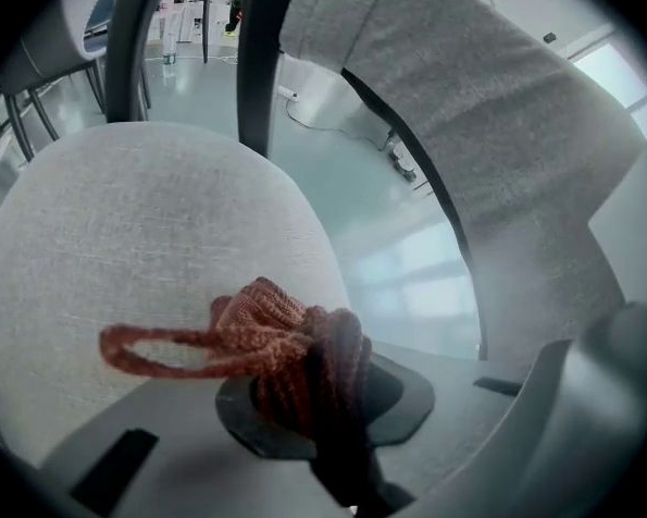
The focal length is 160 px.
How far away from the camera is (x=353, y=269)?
0.752 m

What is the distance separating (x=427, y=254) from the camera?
1.191 m

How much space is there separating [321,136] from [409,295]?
1.148 metres

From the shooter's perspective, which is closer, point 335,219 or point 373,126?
point 335,219

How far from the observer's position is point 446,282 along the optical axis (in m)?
1.260

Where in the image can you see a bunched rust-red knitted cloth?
(278, 344)

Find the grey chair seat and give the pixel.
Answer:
(133, 231)

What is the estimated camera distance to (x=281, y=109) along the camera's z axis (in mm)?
810

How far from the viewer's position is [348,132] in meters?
1.115

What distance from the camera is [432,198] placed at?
167.3cm

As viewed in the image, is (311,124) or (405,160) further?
(405,160)

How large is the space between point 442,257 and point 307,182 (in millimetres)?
1375

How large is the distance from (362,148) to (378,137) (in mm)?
521

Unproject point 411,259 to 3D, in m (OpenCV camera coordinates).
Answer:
(0.596, 0.005, 1.036)

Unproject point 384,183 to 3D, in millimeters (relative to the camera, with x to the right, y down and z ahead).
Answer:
(467, -575, 1143)

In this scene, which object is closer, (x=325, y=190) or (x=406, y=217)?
(x=325, y=190)

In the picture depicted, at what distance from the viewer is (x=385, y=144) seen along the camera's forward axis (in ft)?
4.685

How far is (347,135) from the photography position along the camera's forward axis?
3.560 ft

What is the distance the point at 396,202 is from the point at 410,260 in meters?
0.453
